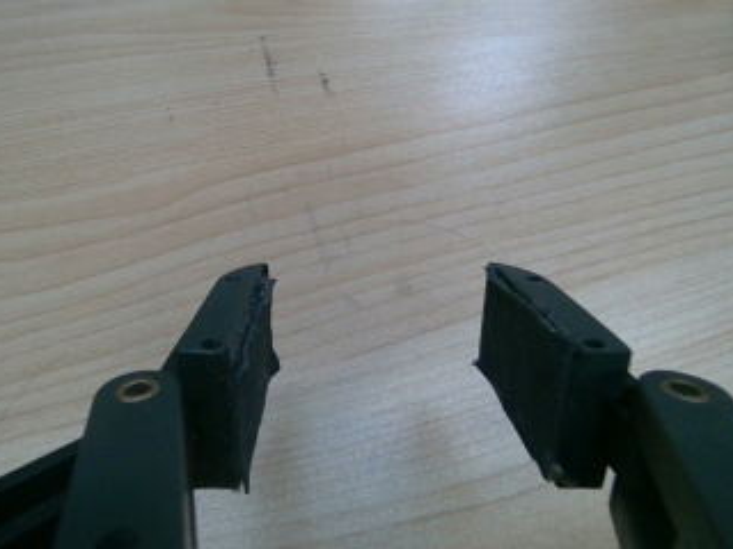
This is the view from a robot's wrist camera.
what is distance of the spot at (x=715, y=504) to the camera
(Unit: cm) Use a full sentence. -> The scene depth at the spot at (x=715, y=504) is 5.2 cm.
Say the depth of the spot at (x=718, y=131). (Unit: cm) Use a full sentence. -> The camera is separated from the spot at (x=718, y=131) by 20.0 cm.
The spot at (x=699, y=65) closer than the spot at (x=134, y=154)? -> No
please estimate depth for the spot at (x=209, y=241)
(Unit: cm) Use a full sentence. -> Seen from the camera, the spot at (x=209, y=241) lies at a depth of 15.9 cm.
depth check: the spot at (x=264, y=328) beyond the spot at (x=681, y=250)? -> No
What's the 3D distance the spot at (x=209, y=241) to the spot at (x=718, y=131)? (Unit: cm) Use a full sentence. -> The estimated distance from the spot at (x=718, y=131) to the spot at (x=209, y=241) is 19.4 cm.
